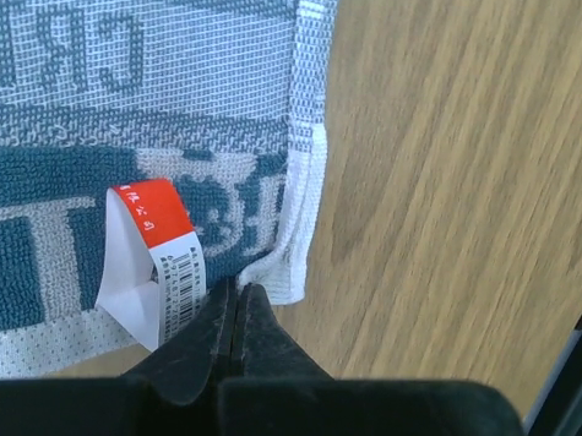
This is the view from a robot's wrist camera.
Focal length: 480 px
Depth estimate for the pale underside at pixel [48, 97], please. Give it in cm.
Estimated at 10.9cm.

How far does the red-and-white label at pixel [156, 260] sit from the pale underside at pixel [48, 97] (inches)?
I'd say 1.8in.

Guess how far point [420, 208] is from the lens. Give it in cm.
16.0cm.

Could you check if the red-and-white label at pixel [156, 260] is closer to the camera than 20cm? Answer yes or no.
yes

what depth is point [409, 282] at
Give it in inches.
Estimated at 6.7in.

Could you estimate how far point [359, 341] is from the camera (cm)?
17.4cm from the camera.

